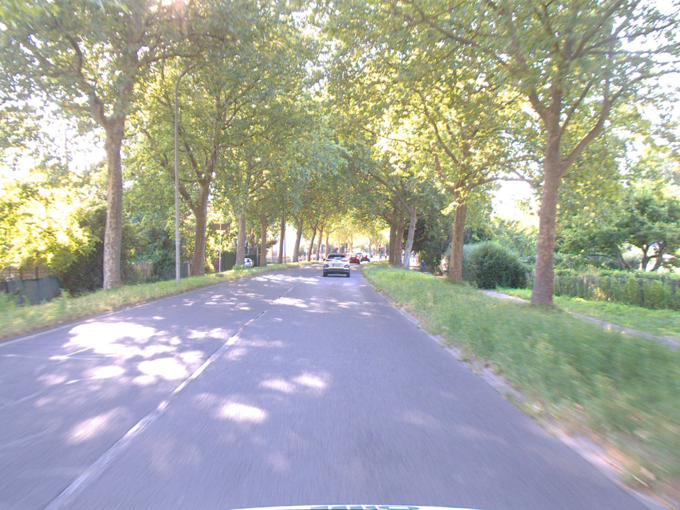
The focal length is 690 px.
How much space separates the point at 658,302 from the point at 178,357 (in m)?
28.9

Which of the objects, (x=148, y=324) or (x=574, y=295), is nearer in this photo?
(x=148, y=324)

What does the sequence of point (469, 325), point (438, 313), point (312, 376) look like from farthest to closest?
point (438, 313) > point (469, 325) > point (312, 376)

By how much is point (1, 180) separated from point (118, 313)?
13.9 meters

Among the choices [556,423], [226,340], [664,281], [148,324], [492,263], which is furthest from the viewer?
[492,263]

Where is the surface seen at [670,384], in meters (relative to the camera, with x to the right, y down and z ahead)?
(2.80, 1.05, 5.87)

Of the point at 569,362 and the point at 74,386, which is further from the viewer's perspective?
the point at 74,386

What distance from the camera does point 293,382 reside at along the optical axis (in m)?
8.08

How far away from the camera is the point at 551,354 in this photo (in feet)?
24.1

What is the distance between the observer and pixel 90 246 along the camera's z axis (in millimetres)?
31765

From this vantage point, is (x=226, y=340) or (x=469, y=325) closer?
(x=469, y=325)

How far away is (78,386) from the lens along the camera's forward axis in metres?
7.74

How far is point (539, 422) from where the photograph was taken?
6.31m

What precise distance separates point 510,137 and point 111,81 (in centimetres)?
1628

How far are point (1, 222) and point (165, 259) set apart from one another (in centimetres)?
2684

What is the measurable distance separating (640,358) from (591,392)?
2.60 feet

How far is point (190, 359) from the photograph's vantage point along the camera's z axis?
954 cm

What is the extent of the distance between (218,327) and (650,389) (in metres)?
9.20

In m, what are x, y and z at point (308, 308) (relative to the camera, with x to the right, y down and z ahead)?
(-0.86, 1.39, 18.77)

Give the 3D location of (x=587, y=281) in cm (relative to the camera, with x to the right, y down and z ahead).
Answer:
(1465, 149, 4085)

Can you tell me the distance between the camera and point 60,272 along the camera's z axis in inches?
1442

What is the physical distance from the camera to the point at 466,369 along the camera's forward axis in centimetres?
915

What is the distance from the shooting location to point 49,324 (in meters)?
13.4
